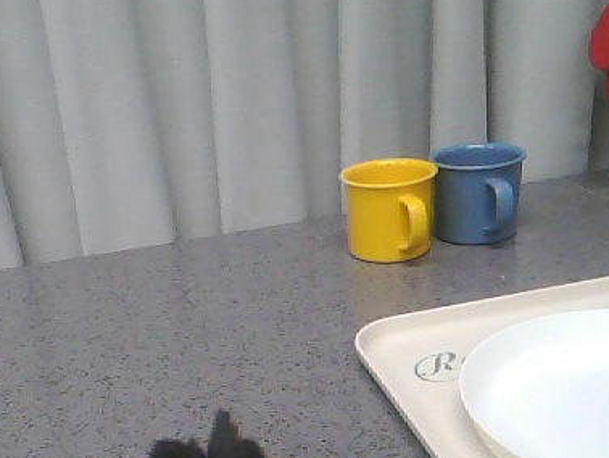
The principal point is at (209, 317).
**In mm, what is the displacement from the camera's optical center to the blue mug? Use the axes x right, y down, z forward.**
(213, -109, 629)

